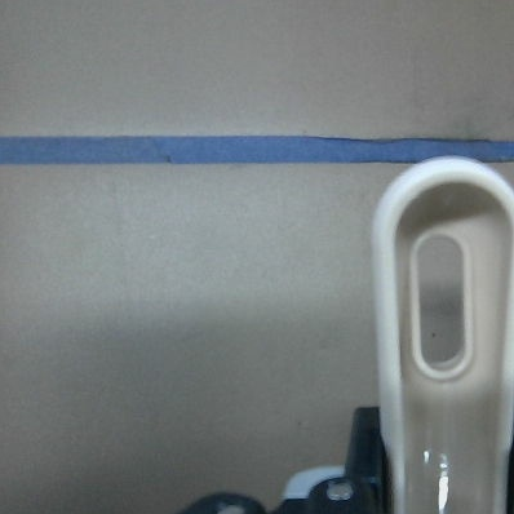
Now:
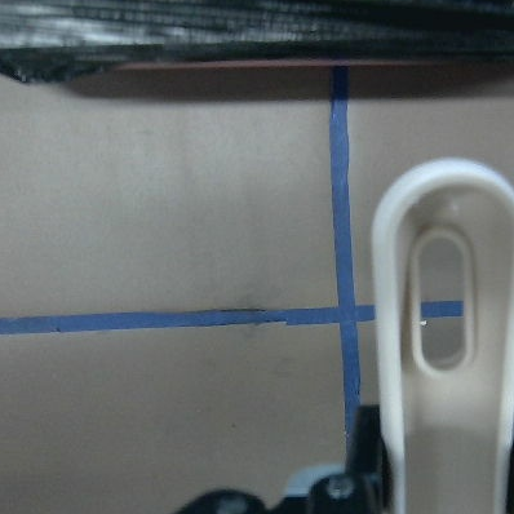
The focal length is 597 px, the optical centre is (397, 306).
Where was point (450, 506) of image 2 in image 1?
moved
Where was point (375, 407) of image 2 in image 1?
on the gripper
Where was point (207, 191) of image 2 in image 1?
out of view
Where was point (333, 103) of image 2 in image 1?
out of view
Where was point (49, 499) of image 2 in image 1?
[131, 412]
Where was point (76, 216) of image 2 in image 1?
out of view
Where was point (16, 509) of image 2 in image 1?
[73, 430]
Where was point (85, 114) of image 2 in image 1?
out of view
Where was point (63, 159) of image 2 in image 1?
out of view
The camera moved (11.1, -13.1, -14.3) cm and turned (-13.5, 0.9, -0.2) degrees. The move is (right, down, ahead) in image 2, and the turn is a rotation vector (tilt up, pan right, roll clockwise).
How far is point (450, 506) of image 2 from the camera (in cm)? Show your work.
Match in image 1: it moved, so can't triangulate
Estimated depth ≈ 16.5 cm
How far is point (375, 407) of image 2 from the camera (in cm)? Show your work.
Match in image 1: it moves with the camera, so can't triangulate
Estimated depth ≈ 15.2 cm
